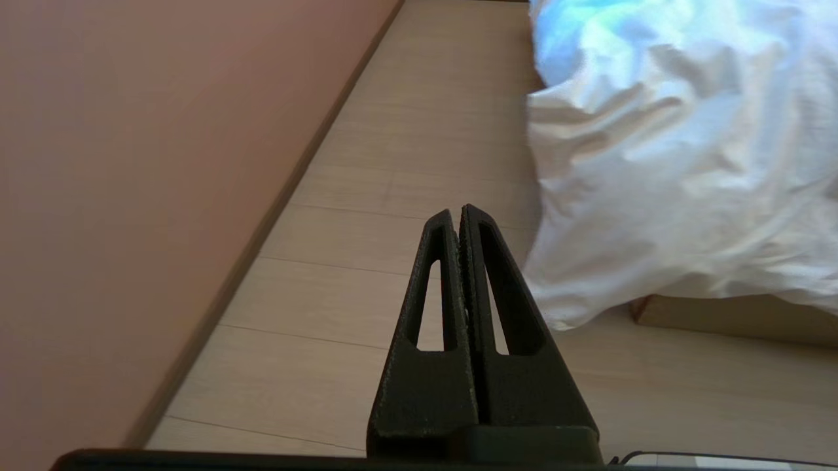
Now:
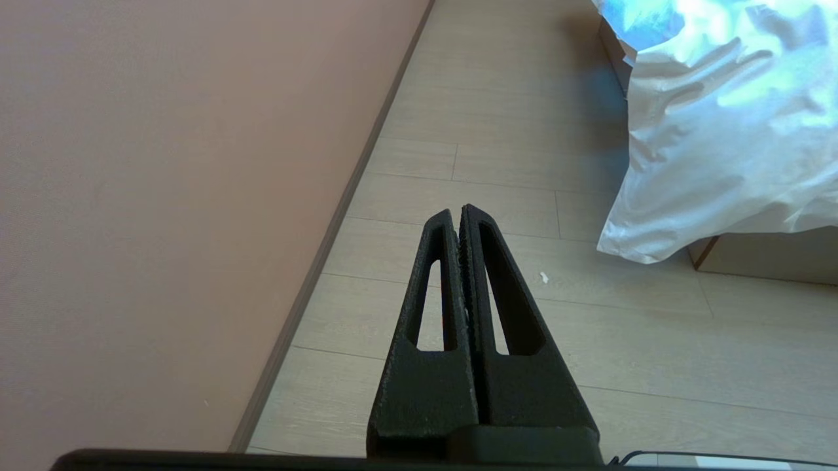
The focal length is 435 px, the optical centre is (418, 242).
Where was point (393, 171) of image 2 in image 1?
[319, 203]
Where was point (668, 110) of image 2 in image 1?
[574, 160]
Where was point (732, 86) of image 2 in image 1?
[638, 137]
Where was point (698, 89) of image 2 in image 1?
[604, 138]
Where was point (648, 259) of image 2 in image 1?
[563, 325]
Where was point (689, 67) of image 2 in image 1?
[589, 113]
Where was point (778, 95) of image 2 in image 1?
[689, 151]
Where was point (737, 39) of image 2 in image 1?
[639, 84]
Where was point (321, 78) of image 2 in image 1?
[204, 113]
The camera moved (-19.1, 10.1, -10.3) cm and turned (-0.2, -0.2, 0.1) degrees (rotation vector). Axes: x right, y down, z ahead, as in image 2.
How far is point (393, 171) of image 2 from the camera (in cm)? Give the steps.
Match in image 1: (319, 203)
Lens distortion: small
With the camera's turn undone = (319, 203) rotated by (0.2, 0.2, -0.1) degrees = (320, 202)
Parallax in x = 320 - 393 = -73 px
Pixels from centre = 320 - 418 = -98 px
Depth = (focal length × move right - pixels from centre × move ahead) / parallax = (435 × (-19.1) - (-98) × (-10.3)) / (-73) = (-8308.5 - 1009.4) / (-73) = -9317.9 / (-73) = 127.6 cm
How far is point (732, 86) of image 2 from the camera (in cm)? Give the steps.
Match in image 1: (638, 137)
Lens distortion: small
With the camera's turn undone = (638, 137) rotated by (0.2, 0.2, -0.1) degrees = (640, 135)
Parallax in x = 640 - 732 = -92 px
Pixels from centre = 640 - 418 = 222 px
Depth = (focal length × move right - pixels from centre × move ahead) / parallax = (435 × (-19.1) - 222 × (-10.3)) / (-92) = (-8308.5 - (-2286.6)) / (-92) = -6021.9 / (-92) = 65.5 cm
